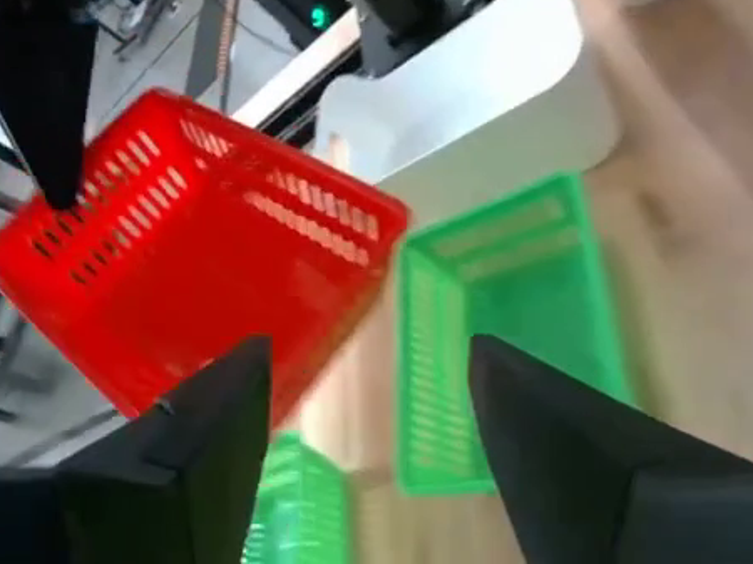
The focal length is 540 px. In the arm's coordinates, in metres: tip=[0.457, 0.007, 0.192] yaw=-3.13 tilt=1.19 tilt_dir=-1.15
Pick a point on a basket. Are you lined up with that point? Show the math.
Basket: pixel (502, 271)
Where the gripper would land if lowered vertically: (706, 534)
Gap right in the image ≈ -0.056 m
Gap up in the image ≈ 0.167 m
Image right, in the arm's axes = (cos(yaw), sin(yaw)) = (cos(-3.13), sin(-3.13)) = (-1.000, -0.012)
Image up, in the arm's axes = (-sin(yaw), cos(yaw)) = (0.012, -1.000)
Move = gap right * image right + gap up * image up = -0.056 * (-1.000, -0.012) + 0.167 * (0.012, -1.000) = (0.058, -0.166) m
Target = tip + move = (0.457, 0.007) + (0.058, -0.166) = (0.515, -0.159) m
Length of the move = sqrt(0.058^2 + (-0.166)^2) = 0.176 m
Lined up (within 0.02 m)? 0.176 >= 0.02, so no
